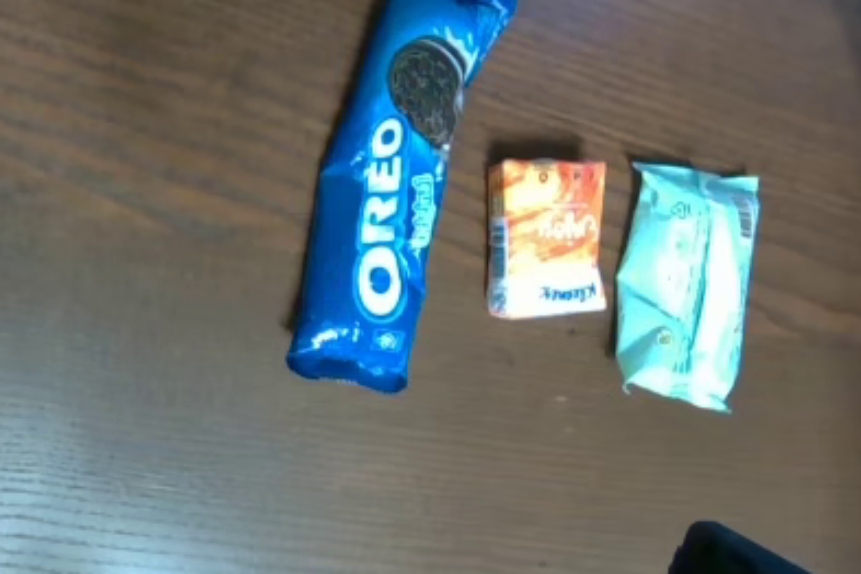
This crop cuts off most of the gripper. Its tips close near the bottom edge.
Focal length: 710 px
### need to line up on the blue Oreo pack at <448, 14>, how much each way
Round it.
The end effector points straight at the blue Oreo pack at <448, 14> after shifting 5 cm to the right and 5 cm up.

### Before grasping the orange packet at <546, 193>, does the gripper need to go left? Write 1 for yes and 0 for no.
0

### The mint-green packet at <686, 263> sideways from the fingers: how far? Round it.
Lining my fingers up with the mint-green packet at <686, 263> takes a sideways move of 18 cm to the right.

### What advance is still needed to bring the fingertips level with the mint-green packet at <686, 263>? Round it.
Along the gripper's pointing direction, the mint-green packet at <686, 263> lies ahead of the fingertips by 26 cm.

